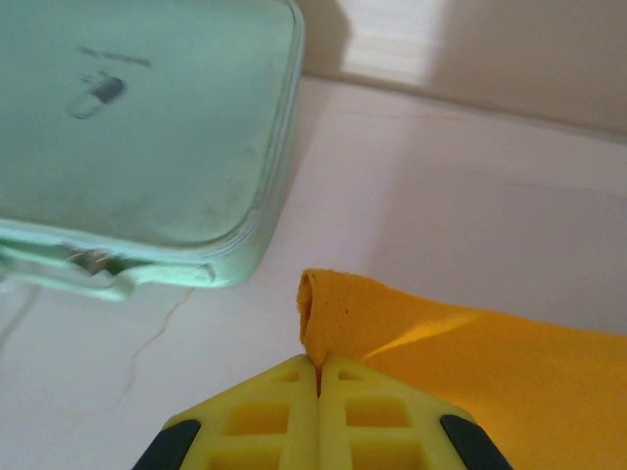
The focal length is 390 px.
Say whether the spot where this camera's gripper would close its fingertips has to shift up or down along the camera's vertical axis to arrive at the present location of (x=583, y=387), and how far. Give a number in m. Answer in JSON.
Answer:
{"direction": "down", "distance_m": 0.037}

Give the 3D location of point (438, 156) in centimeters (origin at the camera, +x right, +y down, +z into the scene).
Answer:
(11.5, -7.2, 35.4)

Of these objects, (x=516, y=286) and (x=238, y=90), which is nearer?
(x=238, y=90)

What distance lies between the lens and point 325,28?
1.139ft

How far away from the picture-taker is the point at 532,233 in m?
0.331

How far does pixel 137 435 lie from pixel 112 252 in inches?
5.11

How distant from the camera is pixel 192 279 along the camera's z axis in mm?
265

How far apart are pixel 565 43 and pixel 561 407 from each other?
296 millimetres

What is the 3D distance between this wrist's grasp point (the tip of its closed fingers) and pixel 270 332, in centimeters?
19.9

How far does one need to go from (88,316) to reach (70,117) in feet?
0.461

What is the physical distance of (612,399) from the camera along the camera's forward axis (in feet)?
0.589

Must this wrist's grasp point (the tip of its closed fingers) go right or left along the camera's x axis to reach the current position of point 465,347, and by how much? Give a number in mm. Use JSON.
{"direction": "right", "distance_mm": 65}

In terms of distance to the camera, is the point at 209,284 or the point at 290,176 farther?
the point at 290,176

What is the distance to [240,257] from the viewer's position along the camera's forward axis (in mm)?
250

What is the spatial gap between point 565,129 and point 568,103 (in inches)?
0.99

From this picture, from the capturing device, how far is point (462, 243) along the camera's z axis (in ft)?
1.060

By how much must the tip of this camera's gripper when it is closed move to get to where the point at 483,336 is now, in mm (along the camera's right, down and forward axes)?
(74, 11, 77)

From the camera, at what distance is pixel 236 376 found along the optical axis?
0.273m

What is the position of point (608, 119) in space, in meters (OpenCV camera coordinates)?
(0.295, -0.115, 0.382)

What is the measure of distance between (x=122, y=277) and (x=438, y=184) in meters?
0.262

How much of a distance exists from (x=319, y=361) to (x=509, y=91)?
382 mm

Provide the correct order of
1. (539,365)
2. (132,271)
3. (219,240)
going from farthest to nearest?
(132,271) > (219,240) > (539,365)

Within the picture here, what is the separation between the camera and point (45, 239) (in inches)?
8.37

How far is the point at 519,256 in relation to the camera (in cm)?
32.2

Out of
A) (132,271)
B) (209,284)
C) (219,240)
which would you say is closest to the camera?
(219,240)

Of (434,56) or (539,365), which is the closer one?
(539,365)

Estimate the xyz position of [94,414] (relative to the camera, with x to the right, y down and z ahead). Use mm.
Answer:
(-148, 122, 257)
